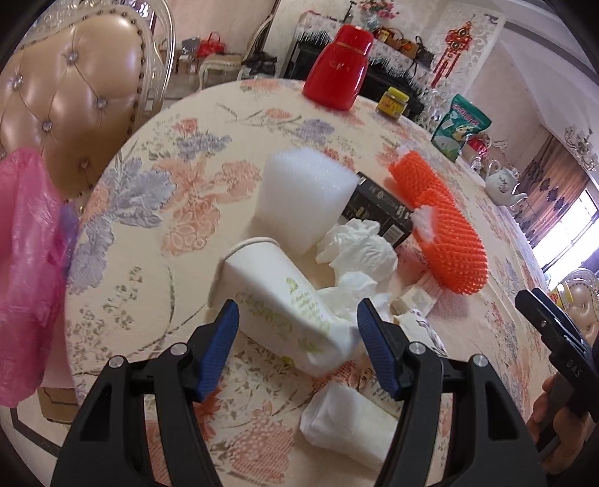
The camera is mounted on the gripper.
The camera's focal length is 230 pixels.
**Let me know the depth of the point at column 434, row 377. (in centimeters)**
5.8 centimeters

**Determine whether the point at column 350, row 302 or the point at column 346, row 401 is closer to the camera.**
The point at column 346, row 401

**please estimate depth for the point at column 106, row 177
(in centimeters)**
17.6 centimeters

**Let me know whether the point at column 179, row 201 is farther from the camera than 43 centimeters. (yes/no)**
No

